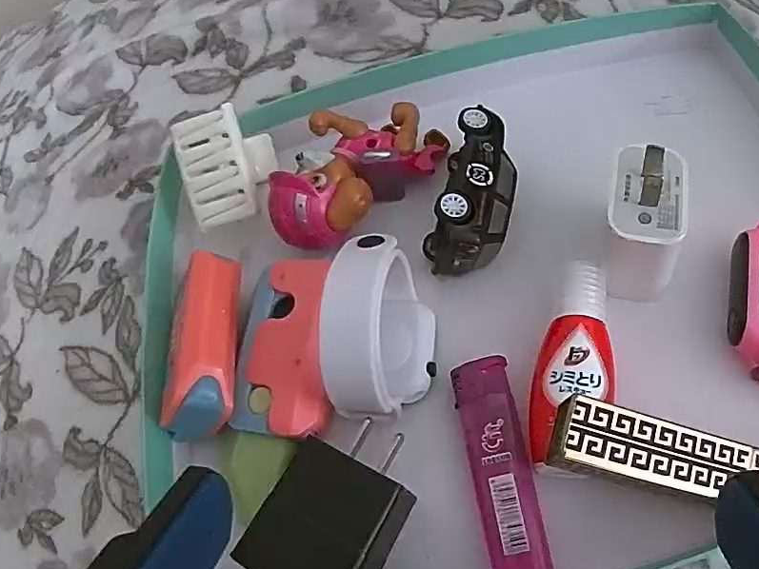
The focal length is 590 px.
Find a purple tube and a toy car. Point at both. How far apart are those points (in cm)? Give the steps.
Purple tube: at (502, 473), depth: about 18.3 cm
Toy car: at (473, 192), depth: about 21.1 cm
Difference in the image plane: about 9.5 cm
Depth difference = 21.1 - 18.3 = 2.8 cm
Distance = sqrt(difference in the image plane^2 + depth difference^2) = sqrt(9.5^2 + 2.8^2) = 9.9 cm
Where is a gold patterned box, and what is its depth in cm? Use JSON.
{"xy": [659, 454], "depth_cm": 16.1}
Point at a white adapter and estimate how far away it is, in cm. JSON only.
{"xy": [649, 221], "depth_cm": 18.3}
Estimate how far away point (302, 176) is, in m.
0.22
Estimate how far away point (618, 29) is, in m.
0.26
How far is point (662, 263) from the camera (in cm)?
18.9
